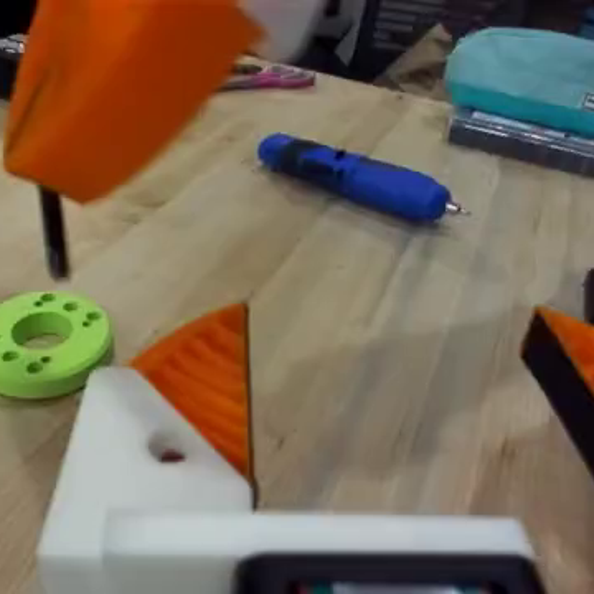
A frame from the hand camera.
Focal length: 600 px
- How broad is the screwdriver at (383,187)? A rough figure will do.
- 4cm
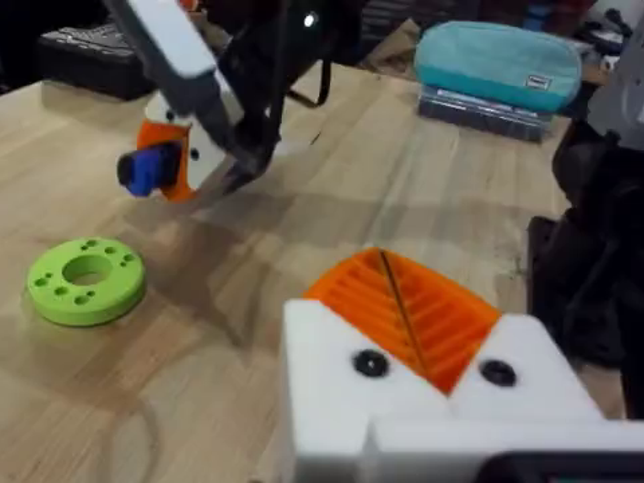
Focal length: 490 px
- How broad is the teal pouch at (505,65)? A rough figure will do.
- 12cm
